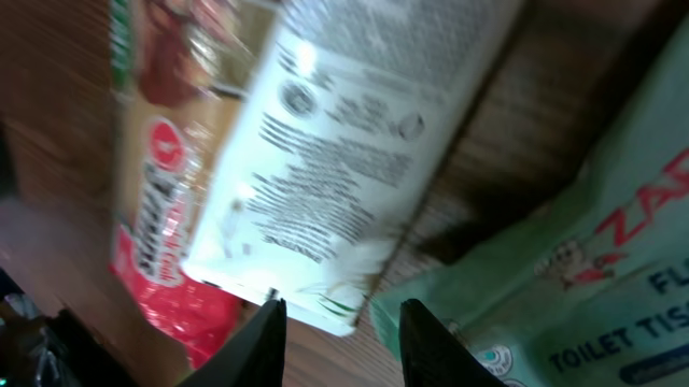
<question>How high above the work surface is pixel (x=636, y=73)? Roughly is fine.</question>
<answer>0 cm</answer>
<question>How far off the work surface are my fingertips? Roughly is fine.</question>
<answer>4 cm</answer>
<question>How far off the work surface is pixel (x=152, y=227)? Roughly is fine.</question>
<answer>4 cm</answer>
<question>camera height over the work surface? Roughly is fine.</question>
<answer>11 cm</answer>
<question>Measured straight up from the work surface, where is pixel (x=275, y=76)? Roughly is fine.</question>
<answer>5 cm</answer>
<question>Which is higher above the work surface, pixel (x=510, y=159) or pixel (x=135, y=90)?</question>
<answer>pixel (x=135, y=90)</answer>
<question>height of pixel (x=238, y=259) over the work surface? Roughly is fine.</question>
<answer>3 cm</answer>
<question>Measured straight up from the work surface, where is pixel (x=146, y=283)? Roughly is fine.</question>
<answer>4 cm</answer>
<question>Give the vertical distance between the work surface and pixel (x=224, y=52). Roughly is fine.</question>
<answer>3 cm</answer>
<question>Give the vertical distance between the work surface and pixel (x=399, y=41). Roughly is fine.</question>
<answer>4 cm</answer>
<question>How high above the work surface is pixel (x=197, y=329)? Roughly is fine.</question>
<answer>3 cm</answer>
